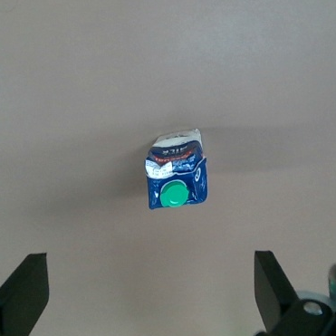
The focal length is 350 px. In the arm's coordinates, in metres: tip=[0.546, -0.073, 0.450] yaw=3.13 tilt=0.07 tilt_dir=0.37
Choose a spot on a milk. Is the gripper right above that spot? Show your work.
Milk: at (174, 180)
Going straight down, the gripper lands at: (182, 127)
Offset right in the image: about -0.004 m
Offset up in the image: about -0.036 m
Image right, in the arm's axes = (cos(yaw), sin(yaw)) = (cos(3.13), sin(3.13)) = (-1.000, 0.012)
Image up, in the arm's axes = (-sin(yaw), cos(yaw)) = (-0.012, -1.000)
Move = offset right * image right + offset up * image up = -0.004 * (-1.000, 0.012) + (-0.036) * (-0.012, -1.000) = (0.004, 0.036) m
Target = tip + move = (0.546, -0.073) + (0.004, 0.036) = (0.550, -0.037) m
Distance to move = sqrt(0.004^2 + 0.036^2) = 0.036 m
Lined up (within 0.02 m)? 0.036 >= 0.02, so no
